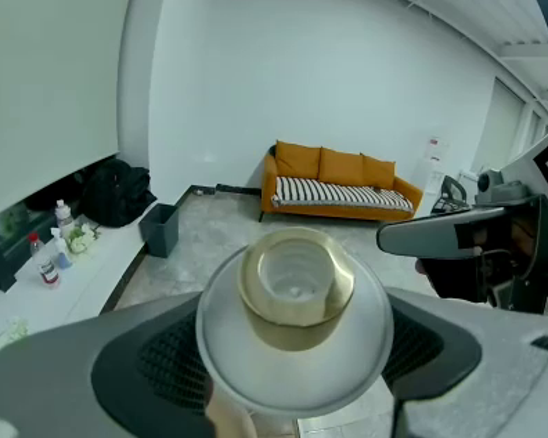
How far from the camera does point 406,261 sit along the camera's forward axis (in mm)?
1716

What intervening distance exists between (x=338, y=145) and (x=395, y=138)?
78.7 centimetres

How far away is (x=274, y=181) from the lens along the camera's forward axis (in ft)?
5.999

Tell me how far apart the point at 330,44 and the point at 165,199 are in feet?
7.250

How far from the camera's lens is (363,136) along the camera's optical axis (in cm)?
221.0

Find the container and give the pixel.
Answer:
(295,296)

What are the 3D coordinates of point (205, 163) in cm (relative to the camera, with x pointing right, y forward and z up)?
(-77.8, 226.5, 60.9)

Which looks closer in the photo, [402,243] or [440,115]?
[402,243]

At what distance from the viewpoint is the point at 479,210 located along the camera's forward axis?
0.115 metres

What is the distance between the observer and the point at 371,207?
1.941 metres

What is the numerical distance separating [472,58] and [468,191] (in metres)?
2.033

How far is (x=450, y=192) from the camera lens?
2375 mm

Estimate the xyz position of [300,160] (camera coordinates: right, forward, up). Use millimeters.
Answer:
(279, 2125, 610)

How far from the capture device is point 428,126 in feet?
7.147

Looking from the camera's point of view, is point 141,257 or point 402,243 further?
point 141,257

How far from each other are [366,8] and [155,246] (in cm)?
305.2

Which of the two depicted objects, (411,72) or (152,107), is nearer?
(152,107)

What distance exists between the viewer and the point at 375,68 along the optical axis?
1828 millimetres
